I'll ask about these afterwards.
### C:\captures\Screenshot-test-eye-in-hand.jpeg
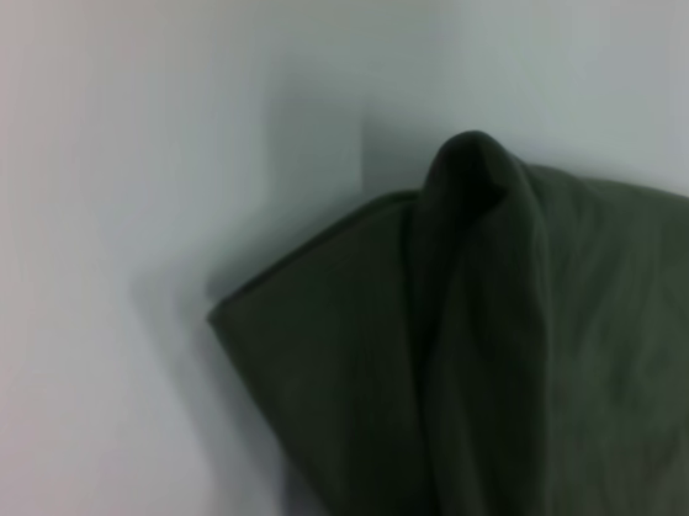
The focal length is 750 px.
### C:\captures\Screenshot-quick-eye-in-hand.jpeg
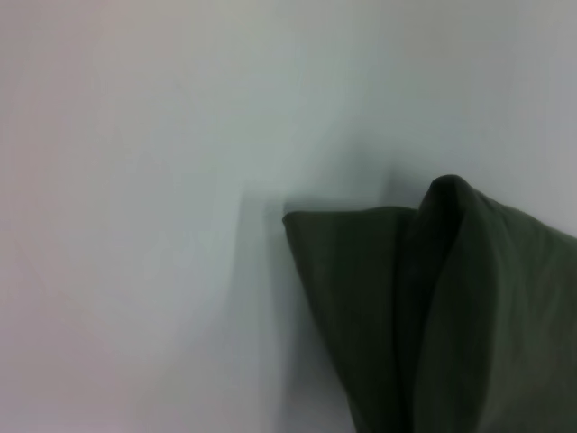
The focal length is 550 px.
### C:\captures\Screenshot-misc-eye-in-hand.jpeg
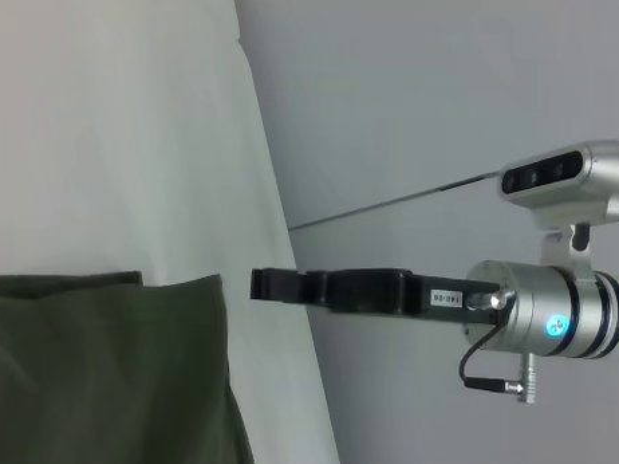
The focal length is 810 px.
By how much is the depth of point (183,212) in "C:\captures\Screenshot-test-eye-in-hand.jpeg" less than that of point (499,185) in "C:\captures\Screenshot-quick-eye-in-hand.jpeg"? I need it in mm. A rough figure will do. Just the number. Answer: 112
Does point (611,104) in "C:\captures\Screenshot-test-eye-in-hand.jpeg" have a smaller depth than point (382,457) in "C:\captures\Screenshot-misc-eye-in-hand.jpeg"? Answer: yes
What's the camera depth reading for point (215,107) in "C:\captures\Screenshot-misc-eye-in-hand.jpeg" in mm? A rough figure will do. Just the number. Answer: 714
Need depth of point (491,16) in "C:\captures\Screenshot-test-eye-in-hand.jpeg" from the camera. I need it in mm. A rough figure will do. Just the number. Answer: 240
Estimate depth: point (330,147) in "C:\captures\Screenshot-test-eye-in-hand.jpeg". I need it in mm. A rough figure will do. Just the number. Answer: 196
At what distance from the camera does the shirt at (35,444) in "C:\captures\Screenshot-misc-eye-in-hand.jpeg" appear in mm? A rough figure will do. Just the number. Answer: 265
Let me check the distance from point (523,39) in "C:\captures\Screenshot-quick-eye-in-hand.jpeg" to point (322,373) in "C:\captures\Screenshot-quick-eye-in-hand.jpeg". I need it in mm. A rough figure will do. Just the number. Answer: 209
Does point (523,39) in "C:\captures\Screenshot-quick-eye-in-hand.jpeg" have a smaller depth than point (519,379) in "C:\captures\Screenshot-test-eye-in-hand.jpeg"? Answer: no
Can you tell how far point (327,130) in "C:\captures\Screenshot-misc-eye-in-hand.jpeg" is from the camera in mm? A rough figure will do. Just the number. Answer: 868
